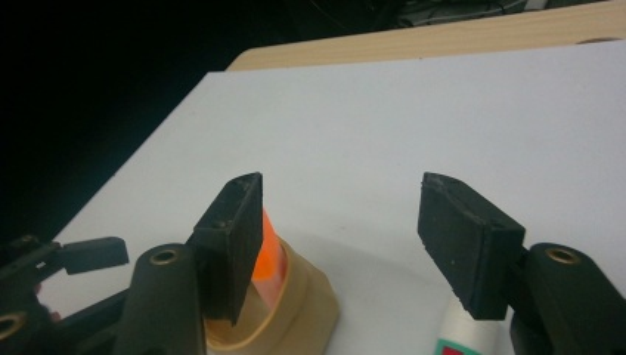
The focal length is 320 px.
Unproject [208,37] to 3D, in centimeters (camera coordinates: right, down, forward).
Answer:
(-41.6, -56.5, 128.8)

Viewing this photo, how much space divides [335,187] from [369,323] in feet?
0.39

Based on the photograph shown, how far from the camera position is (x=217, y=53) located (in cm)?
131.9

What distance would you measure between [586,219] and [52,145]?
1.08m

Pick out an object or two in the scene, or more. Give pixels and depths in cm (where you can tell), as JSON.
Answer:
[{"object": "marker", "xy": [267, 255]}, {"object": "cup", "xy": [296, 303], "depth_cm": 15.9}]

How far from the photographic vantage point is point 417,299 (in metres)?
0.20

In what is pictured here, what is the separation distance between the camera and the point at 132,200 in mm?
422

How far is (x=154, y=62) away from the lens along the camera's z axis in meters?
1.10

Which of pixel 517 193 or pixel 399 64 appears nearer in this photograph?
pixel 517 193

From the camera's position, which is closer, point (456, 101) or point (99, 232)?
point (456, 101)

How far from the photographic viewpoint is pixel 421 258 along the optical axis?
21.3 centimetres

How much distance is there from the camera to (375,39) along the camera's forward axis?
0.45m

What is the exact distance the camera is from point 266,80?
0.47 metres

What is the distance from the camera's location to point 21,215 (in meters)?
0.76

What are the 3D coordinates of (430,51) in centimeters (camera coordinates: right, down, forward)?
(13.9, -14.9, 37.4)

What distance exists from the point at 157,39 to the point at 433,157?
3.824ft

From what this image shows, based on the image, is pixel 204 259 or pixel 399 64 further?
pixel 399 64
